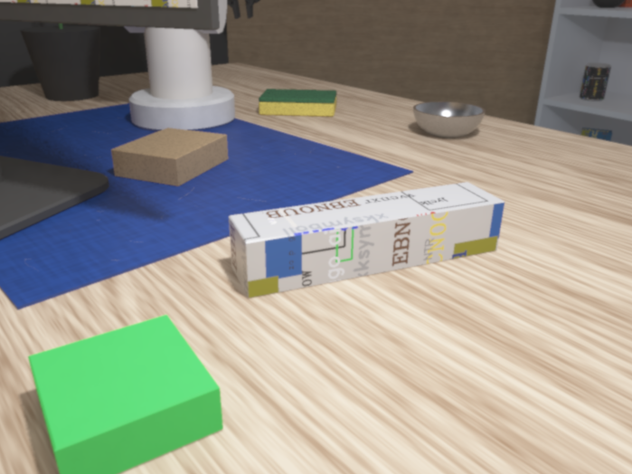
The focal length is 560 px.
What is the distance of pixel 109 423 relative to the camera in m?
0.212

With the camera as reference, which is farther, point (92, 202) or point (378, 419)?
point (92, 202)

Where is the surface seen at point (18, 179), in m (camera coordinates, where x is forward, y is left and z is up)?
(0.495, 0.265, 0.051)

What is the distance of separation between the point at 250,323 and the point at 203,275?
0.216 ft

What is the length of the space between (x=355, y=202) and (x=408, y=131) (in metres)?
0.351

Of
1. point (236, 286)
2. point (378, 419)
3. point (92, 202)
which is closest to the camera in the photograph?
point (378, 419)

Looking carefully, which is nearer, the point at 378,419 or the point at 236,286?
the point at 378,419

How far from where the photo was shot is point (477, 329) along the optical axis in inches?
12.35

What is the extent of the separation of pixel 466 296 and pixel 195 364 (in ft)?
0.582

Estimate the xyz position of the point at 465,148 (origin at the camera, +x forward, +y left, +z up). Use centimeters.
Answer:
(63.6, -16.9, 10.0)

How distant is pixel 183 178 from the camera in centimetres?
51.6

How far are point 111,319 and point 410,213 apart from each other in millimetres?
193

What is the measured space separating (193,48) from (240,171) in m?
0.217

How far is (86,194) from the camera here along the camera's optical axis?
47.4cm

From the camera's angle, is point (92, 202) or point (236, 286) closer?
point (236, 286)

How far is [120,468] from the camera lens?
0.220 metres

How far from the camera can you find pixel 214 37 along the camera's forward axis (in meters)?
1.239

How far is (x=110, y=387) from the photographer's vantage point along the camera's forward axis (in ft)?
0.757

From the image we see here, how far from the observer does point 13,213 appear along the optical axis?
0.425 meters

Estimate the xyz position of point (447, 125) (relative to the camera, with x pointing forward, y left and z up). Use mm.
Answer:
(647, -151, 129)

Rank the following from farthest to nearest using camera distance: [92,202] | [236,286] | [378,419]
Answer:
[92,202], [236,286], [378,419]

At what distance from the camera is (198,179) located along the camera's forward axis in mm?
529

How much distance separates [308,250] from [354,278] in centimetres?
4.2
